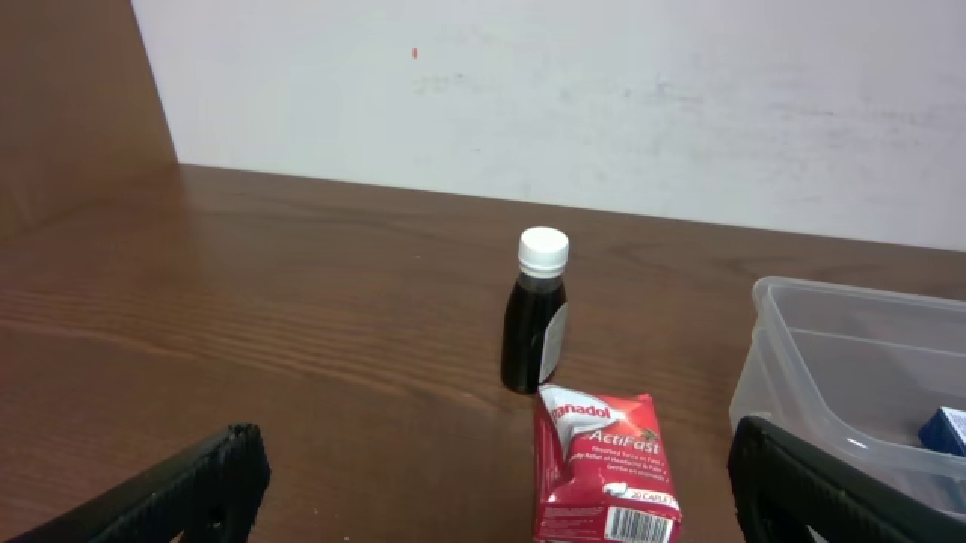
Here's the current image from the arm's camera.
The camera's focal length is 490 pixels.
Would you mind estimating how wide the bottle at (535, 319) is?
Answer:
37 millimetres
